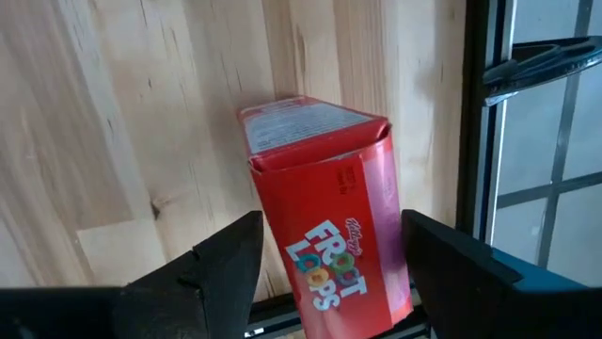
Would the spot at (252,161) be more than 7 inches from the camera in this shot? Yes or no?
no
Estimate the distance from the camera to the spot at (46,230).
The camera is 7.2 inches from the spot at (46,230).
What's the camera depth reading for the spot at (445,54)?
It's roughly 8.6 inches from the lens.
Please estimate how far the spot at (143,86) lies from the spot at (445,54).
That's roughly 7.9 inches.
Please verify whether the lens is less than 3 inches from the spot at (34,196). Yes or no?
no
Judging from the image, how far is the spot at (562,272) from the spot at (34,196)?
95.4 inches
Camera-to-spot at (143,86) range?
Roughly 6.8 inches.
From this vantage point, how far off is the spot at (562,272)?
The spot at (562,272) sits about 71.1 inches away.
